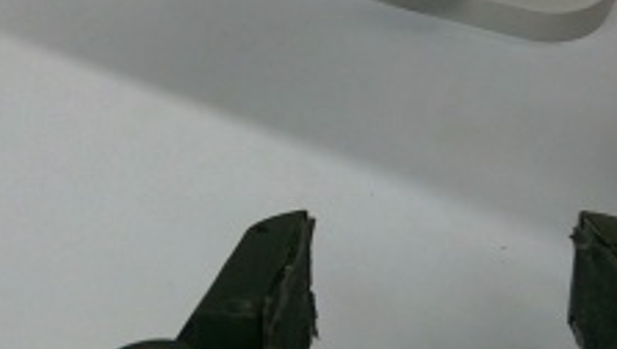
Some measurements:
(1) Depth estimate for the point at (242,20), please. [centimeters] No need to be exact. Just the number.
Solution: 24
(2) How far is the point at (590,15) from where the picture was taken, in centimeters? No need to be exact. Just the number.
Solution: 20
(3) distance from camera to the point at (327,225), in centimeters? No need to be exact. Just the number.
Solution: 17
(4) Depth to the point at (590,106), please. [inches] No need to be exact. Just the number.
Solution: 7
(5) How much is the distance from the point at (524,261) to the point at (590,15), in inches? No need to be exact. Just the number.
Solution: 4
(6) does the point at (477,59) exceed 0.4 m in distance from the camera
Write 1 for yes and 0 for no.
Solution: 0
